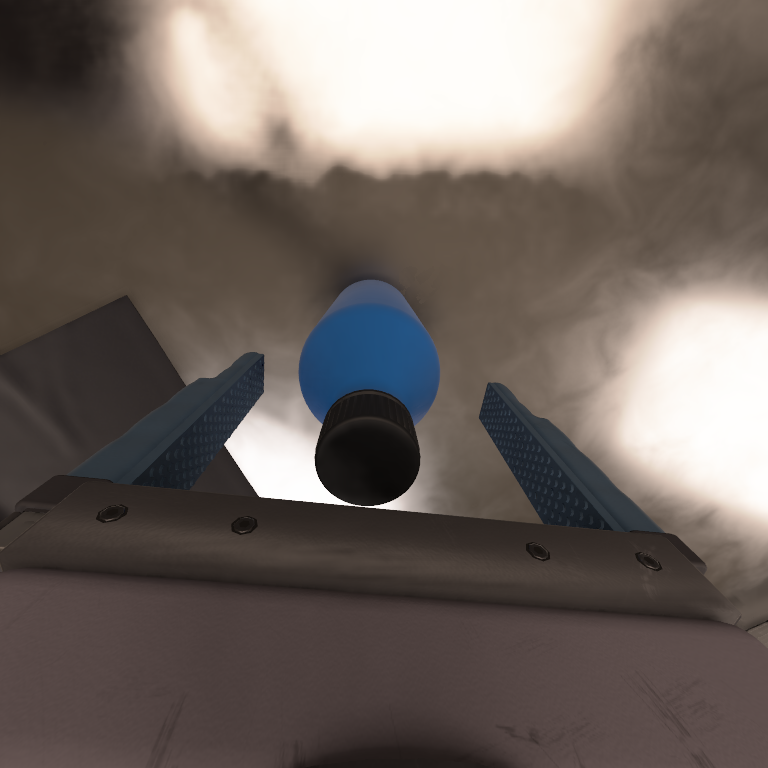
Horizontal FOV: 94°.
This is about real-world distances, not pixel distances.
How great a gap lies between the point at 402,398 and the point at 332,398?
0.03m

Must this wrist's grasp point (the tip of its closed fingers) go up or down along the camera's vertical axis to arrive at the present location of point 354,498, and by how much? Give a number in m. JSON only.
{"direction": "down", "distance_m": 0.031}

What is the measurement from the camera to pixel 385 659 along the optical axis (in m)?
0.05

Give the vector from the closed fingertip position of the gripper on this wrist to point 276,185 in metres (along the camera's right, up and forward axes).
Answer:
(-0.076, 0.151, 0.059)

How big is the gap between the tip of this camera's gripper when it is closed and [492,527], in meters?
0.14

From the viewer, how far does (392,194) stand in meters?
0.27

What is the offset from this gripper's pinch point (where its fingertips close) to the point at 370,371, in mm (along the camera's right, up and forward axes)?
(0, 6, -80)

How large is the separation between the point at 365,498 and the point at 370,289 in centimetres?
14.3

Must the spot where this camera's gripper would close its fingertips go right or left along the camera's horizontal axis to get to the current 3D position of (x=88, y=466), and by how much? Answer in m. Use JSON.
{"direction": "left", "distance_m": 0.072}

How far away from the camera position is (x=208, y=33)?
23.5 centimetres

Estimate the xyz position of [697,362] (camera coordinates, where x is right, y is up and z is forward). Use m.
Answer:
(0.289, 0.020, 0.327)

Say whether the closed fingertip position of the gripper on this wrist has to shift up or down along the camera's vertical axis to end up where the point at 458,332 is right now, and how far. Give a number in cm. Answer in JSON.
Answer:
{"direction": "up", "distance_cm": 4.7}

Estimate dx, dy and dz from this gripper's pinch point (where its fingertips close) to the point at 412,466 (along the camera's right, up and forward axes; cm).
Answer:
(1.3, -2.1, -10.9)

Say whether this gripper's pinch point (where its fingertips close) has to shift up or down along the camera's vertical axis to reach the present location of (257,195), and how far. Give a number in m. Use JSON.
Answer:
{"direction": "up", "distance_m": 0.145}

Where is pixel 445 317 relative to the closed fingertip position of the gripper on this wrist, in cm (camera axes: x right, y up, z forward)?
(5.8, 5.9, 9.8)

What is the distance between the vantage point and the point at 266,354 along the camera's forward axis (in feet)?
1.03

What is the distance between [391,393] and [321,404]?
0.107 ft

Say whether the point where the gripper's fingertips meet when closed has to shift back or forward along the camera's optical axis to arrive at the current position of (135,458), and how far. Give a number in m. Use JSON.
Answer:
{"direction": "back", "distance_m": 0.111}

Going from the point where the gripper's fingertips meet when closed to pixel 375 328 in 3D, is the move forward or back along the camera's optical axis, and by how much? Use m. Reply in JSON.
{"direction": "back", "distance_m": 0.064}

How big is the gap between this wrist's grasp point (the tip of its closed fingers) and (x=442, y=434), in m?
0.16
